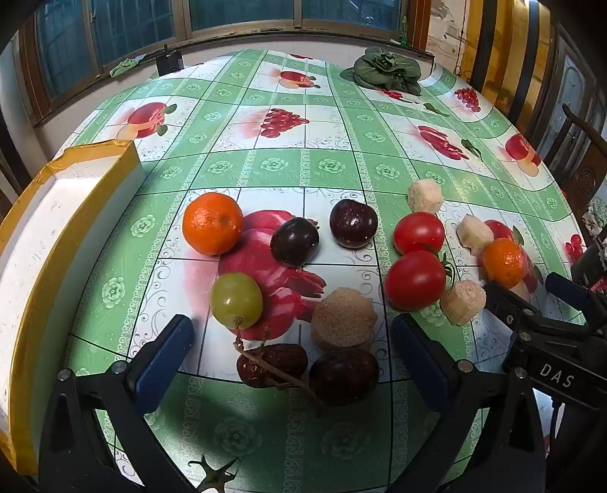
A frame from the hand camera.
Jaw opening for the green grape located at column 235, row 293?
0.024 m.
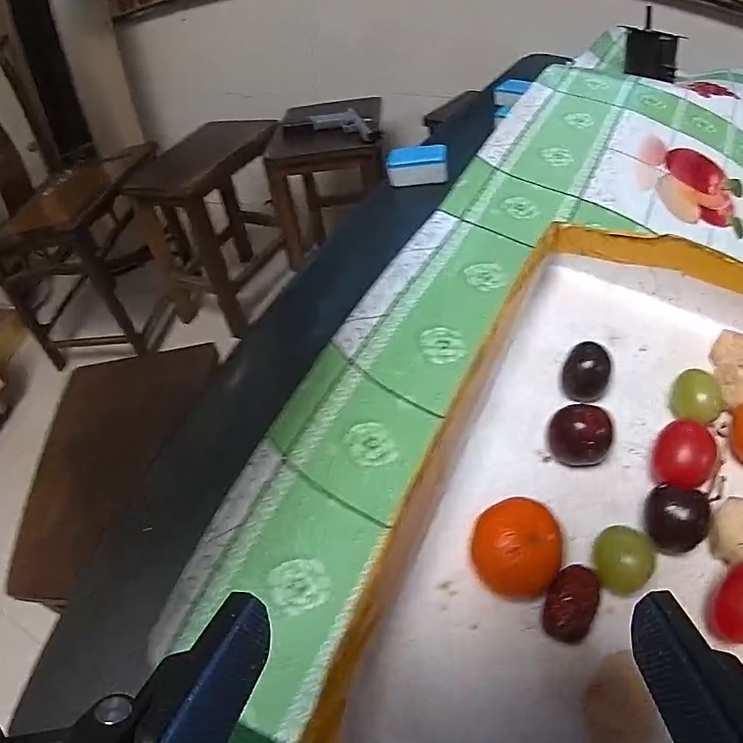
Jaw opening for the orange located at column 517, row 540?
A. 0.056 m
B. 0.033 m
B
